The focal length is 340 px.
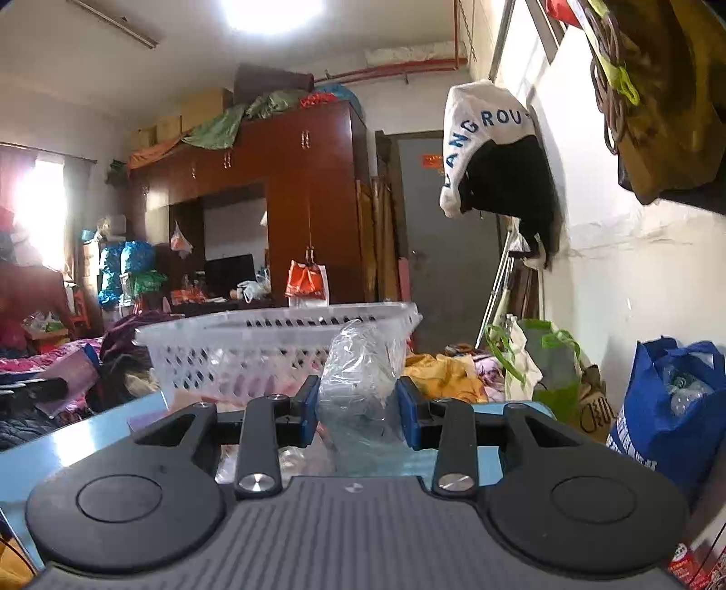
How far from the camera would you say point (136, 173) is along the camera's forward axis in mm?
3080

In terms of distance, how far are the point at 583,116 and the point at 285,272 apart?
237.3 centimetres

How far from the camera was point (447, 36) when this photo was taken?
2396 millimetres

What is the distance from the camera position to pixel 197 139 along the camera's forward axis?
9.113 ft

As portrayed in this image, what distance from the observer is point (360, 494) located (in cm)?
5.5

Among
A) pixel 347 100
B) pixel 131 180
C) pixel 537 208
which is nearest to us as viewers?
pixel 537 208

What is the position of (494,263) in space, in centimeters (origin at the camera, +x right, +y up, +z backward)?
(113.4, 32.3, -265.2)

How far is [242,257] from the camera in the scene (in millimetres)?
3125

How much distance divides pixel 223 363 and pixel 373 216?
2664 millimetres

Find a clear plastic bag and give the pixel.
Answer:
(359,372)

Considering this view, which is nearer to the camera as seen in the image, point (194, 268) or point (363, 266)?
point (363, 266)

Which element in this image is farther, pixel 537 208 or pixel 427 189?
pixel 427 189

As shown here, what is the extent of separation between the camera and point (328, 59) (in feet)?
9.269

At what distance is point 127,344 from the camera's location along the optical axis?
1224mm

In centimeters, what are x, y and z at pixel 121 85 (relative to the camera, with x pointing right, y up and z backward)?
(-259.0, 237.5, -243.6)

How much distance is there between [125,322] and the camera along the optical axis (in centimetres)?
130.4

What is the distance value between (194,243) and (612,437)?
12.313 ft

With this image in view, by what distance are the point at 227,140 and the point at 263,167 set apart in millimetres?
501
